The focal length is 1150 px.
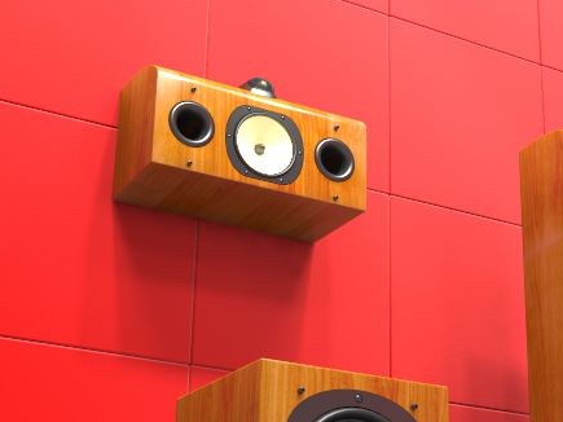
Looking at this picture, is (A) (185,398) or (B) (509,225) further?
(B) (509,225)

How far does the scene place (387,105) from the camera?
290 centimetres

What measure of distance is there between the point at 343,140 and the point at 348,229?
294mm

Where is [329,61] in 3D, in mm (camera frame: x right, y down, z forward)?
(119, -367, 2857)

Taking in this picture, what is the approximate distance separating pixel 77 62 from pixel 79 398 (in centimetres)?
74

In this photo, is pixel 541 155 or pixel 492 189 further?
pixel 492 189

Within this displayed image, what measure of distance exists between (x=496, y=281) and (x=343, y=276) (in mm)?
452

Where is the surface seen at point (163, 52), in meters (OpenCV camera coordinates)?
(-0.27, -0.36, 2.64)

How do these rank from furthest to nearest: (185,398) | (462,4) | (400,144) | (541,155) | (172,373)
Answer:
(462,4)
(400,144)
(541,155)
(172,373)
(185,398)

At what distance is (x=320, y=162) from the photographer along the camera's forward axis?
2449mm

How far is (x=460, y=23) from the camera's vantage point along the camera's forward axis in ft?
10.2

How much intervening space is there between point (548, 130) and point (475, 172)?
1.02ft

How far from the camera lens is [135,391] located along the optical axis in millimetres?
2337

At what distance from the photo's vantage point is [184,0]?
2.71 metres

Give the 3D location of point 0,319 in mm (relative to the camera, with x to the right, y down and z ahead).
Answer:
(-551, 213, 2258)

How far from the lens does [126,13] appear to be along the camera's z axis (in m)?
2.63

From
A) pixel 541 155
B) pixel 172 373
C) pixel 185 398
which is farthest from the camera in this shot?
pixel 541 155

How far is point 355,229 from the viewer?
107 inches

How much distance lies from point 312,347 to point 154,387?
40 cm

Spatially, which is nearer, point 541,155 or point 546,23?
point 541,155

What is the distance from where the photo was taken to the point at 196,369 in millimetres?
2415

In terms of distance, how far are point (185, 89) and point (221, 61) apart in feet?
1.20

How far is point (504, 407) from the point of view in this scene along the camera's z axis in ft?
9.07
